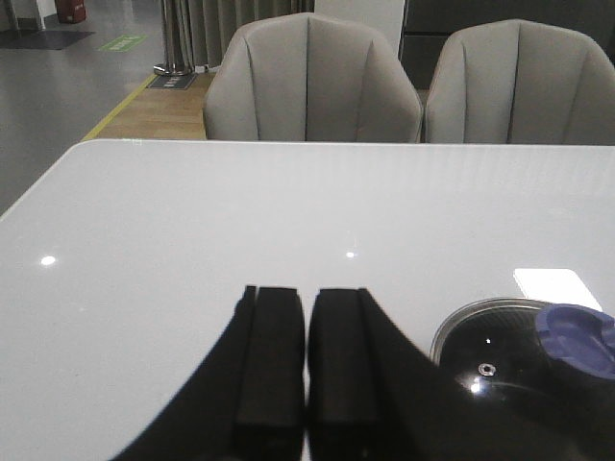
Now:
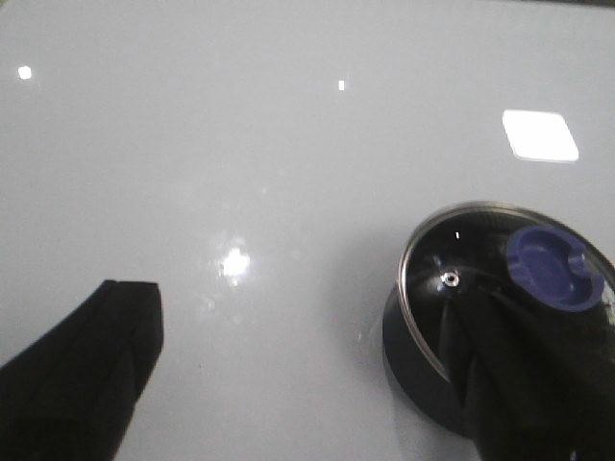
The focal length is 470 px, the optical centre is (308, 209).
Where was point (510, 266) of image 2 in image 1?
[543, 340]
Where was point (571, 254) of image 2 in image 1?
[603, 328]
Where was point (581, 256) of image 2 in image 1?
[613, 328]
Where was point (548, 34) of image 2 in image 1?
[532, 174]
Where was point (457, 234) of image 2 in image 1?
[486, 340]
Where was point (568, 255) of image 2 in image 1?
[601, 329]
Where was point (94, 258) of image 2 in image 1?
[106, 391]
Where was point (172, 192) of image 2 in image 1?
[189, 322]
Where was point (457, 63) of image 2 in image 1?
[454, 200]
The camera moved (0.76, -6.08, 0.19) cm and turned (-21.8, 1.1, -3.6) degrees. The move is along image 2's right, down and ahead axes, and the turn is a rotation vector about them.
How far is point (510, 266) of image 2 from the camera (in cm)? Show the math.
Same point in image 1: (543, 340)
Lens distortion: small
Corrected for the turn = (543, 340) rotated by (21.8, -1.1, 3.6) degrees = (521, 171)
Parallax in y = 171 - 266 = -95 px
Pixels from centre = 171 - 209 = -38 px
Depth = (focal length * move down - pixels from centre * move ahead) / parallax = (470 * (-6.08) - (-38) * 0.19) / (-95) = (-2857.6 - (-7.22)) / (-95) = -2850.38 / (-95) = 30.0 cm
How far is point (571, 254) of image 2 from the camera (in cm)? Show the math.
Same point in image 1: (603, 328)
Lens distortion: small
Corrected for the turn = (603, 328) rotated by (21.8, -1.1, 3.6) degrees = (580, 163)
Parallax in y = 163 - 254 = -91 px
Pixels from centre = 163 - 209 = -46 px
Depth = (focal length * move down - pixels from centre * move ahead) / parallax = (470 * (-6.08) - (-46) * 0.19) / (-91) = (-2857.6 - (-8.74)) / (-91) = -2848.86 / (-91) = 31.3 cm
